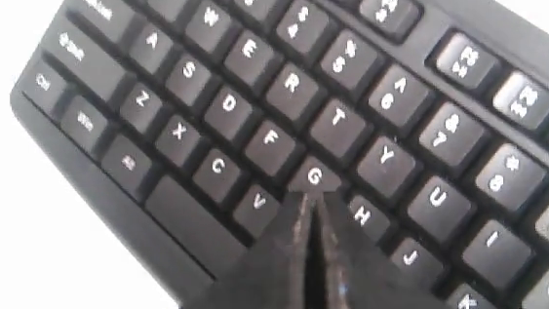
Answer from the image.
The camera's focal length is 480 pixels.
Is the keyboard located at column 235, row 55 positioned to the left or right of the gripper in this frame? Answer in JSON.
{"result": "left"}

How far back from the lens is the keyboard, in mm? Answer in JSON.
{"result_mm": 163}

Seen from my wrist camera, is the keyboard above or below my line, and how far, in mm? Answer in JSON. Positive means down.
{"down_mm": -37}

